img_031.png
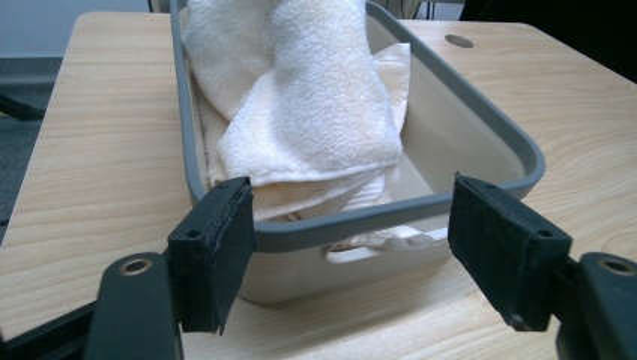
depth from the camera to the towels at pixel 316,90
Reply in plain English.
Looking through the camera, the towels at pixel 316,90 are about 169 mm away.
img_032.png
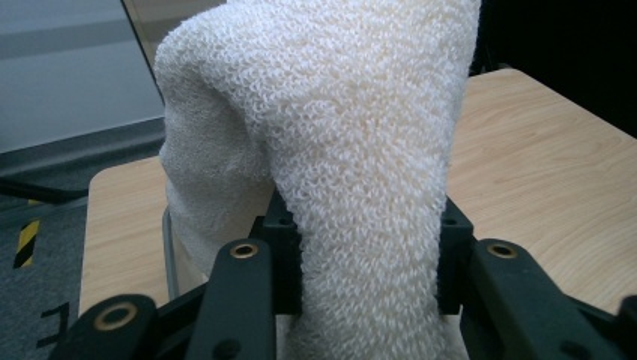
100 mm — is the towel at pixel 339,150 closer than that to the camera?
yes
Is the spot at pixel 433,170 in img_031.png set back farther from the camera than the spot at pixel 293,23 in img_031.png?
yes
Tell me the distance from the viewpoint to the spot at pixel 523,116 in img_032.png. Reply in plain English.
In camera coordinates, the spot at pixel 523,116 in img_032.png has a depth of 556 mm.
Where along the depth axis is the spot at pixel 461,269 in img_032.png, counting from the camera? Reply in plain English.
The spot at pixel 461,269 in img_032.png lies at roughly 74 mm from the camera.
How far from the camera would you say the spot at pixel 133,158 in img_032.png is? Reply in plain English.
As far as I can tell, the spot at pixel 133,158 in img_032.png is 1352 mm from the camera.
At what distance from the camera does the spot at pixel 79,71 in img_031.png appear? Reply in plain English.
The scene depth at the spot at pixel 79,71 in img_031.png is 324 mm.
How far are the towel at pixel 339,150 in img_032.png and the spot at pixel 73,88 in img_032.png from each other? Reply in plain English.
The segment joining the towel at pixel 339,150 in img_032.png and the spot at pixel 73,88 in img_032.png has a length of 1527 mm.
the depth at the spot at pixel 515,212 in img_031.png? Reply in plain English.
The distance between the lens and the spot at pixel 515,212 in img_031.png is 77 mm.
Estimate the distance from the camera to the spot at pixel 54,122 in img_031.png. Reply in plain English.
The distance between the lens and the spot at pixel 54,122 in img_031.png is 269 mm.
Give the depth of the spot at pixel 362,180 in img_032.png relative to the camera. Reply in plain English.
The spot at pixel 362,180 in img_032.png sits 67 mm from the camera.
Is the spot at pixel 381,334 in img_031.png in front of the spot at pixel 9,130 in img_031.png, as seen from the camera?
yes
